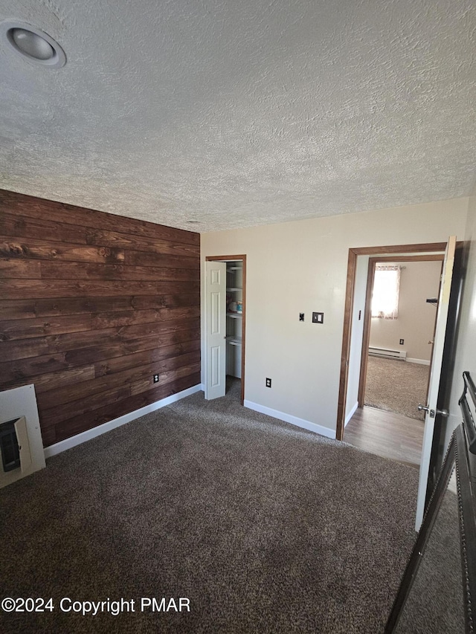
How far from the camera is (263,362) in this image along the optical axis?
338 cm

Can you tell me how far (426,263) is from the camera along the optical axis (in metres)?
5.68

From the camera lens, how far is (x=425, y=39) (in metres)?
0.71

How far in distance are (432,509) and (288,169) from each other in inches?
78.1

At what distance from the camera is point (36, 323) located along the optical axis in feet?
7.64

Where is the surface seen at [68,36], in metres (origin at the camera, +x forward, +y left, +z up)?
(0.72, 0.48, 0.79)

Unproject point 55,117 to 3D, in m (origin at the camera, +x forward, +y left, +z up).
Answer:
(1.10, 0.79, 0.86)

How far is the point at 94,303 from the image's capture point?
2.73m

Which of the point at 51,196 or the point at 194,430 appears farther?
the point at 194,430

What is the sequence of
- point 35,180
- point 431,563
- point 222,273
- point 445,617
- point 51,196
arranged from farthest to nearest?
point 222,273 → point 51,196 → point 35,180 → point 431,563 → point 445,617

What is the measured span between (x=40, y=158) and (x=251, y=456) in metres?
2.89

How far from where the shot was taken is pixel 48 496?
205 cm

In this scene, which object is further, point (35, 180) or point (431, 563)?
point (35, 180)

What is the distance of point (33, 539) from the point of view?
1709 millimetres

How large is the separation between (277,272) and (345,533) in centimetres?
248

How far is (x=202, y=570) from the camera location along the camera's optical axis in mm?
1545

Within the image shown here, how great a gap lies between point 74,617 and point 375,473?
2377mm

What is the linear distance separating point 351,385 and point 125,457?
8.93ft

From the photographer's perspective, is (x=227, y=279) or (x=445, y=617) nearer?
(x=445, y=617)

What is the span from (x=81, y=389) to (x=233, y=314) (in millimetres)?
2376

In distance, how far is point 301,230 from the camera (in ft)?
9.48

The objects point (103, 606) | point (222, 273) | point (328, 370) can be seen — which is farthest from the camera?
point (222, 273)

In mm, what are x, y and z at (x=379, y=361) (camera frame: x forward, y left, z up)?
(5832, -3238, -1020)
